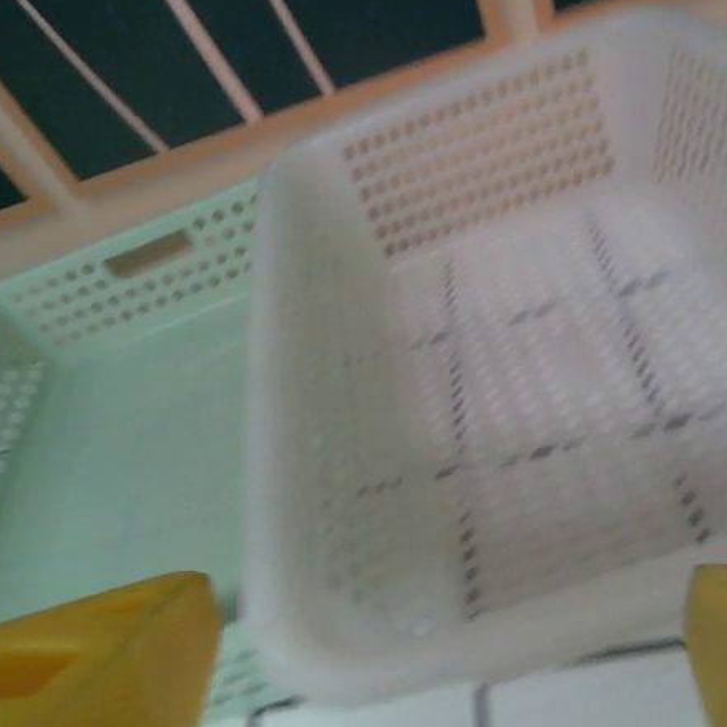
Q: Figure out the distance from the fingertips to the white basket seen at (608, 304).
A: Around 30.3 centimeters, I'd say.
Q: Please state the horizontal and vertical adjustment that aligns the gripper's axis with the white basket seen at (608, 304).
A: Move the gripper 9.5 centimeters to the right and 6.4 centimeters down.
